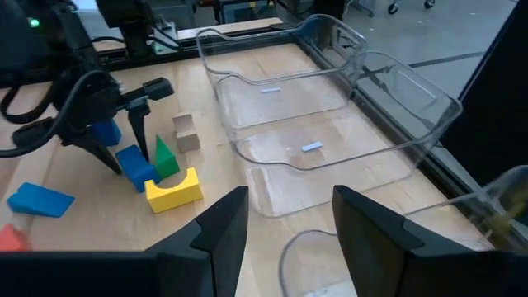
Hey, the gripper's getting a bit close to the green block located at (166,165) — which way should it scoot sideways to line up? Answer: left
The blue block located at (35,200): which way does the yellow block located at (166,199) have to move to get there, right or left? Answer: left
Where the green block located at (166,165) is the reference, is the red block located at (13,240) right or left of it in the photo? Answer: left
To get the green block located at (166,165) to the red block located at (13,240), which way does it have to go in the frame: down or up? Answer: down
